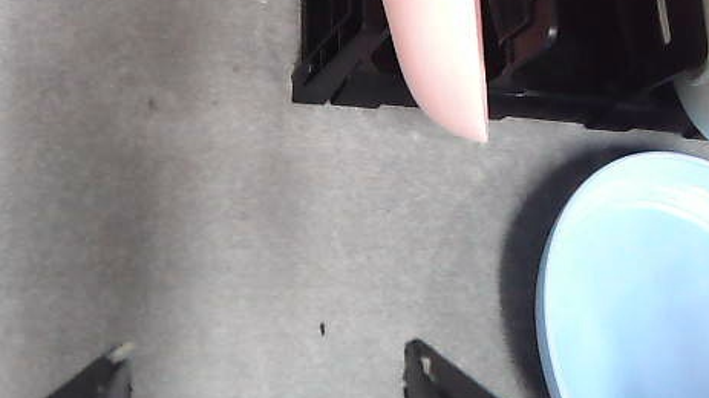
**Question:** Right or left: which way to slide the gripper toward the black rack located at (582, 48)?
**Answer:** To grasp the black rack located at (582, 48), the jaws have to slide right.

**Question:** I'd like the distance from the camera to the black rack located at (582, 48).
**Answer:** Seen from the camera, the black rack located at (582, 48) lies at a depth of 35.2 centimeters.

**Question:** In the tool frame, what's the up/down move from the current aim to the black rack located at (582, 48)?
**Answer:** For the arm to point straight at the black rack located at (582, 48), its up/down shift in the gripper's own frame is 1.9 centimeters up.

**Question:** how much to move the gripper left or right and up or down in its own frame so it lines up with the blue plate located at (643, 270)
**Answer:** Aligning the claw with the blue plate located at (643, 270) in the gripper's own frame takes 18.7 centimeters right and 8.6 centimeters down.

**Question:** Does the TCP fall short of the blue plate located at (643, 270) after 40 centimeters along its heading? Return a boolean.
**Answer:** False

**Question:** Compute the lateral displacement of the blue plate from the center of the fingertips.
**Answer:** The arm's lateral step to align the jaws with the blue plate is 18.7 centimeters right.

